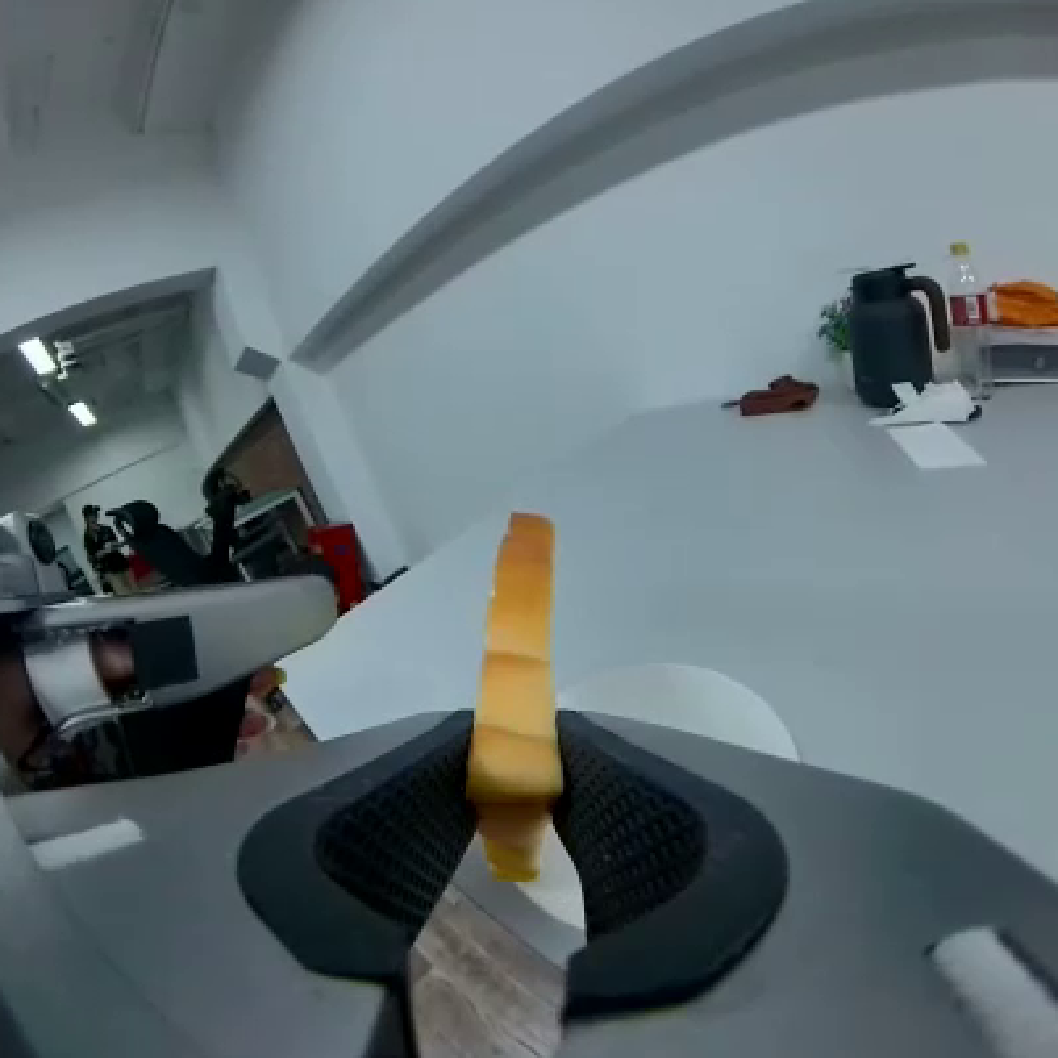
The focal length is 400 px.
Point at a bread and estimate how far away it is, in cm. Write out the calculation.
Location: (522, 646)
Opposite edges: (477, 698), (554, 698)
Size in pixels = 554 − 477 = 77 px
Real size ≈ 2.1 cm
Distance = focal length × real size ÷ size in pixels = 400 × 2.1 ÷ 77 = 10.9 cm
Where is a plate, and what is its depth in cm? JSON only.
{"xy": [698, 696], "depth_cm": 20.6}
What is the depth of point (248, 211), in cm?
148.7
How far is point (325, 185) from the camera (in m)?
1.113
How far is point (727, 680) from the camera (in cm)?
20.6
